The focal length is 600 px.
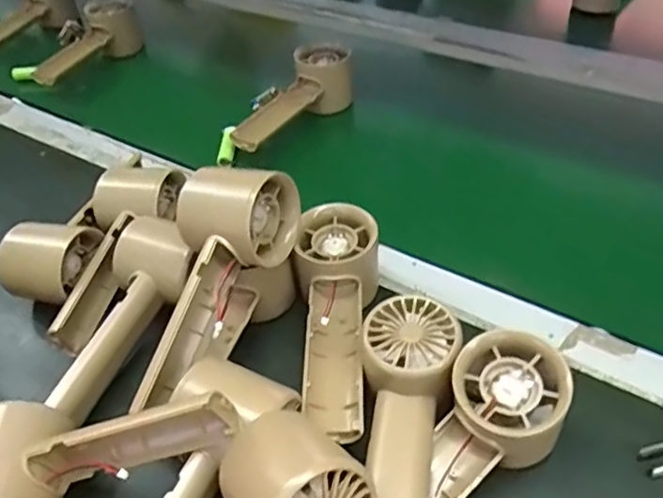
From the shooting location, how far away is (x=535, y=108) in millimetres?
776

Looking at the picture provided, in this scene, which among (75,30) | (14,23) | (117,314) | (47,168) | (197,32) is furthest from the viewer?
(197,32)

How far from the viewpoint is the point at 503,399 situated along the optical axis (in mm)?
305

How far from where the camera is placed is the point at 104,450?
308mm

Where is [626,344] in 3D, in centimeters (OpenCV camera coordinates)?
(18.8, 6.1, 38.0)

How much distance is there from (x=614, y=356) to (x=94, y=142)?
19.46 inches

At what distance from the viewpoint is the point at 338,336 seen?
0.37m

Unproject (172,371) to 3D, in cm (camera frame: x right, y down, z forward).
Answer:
(-9.1, 7.0, 34.1)

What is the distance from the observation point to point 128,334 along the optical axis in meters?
0.38

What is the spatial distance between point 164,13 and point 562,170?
4.076 feet

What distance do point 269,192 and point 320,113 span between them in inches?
10.25

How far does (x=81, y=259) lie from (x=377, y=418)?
0.803 feet

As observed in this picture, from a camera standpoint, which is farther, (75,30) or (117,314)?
(75,30)

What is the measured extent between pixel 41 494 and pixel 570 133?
2.346 ft

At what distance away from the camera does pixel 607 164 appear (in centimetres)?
77.1

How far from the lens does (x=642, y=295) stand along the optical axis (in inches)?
28.73

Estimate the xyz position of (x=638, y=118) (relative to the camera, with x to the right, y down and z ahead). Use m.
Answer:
(0.387, -0.164, 0.756)

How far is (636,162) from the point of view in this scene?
30.38 inches

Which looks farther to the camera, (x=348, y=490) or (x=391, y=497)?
(x=391, y=497)

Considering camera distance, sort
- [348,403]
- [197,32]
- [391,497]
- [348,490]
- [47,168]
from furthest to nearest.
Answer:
1. [197,32]
2. [47,168]
3. [348,403]
4. [391,497]
5. [348,490]

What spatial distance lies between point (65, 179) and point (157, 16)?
3.772ft

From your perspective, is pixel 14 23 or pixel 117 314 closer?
pixel 117 314

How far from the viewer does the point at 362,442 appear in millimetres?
317
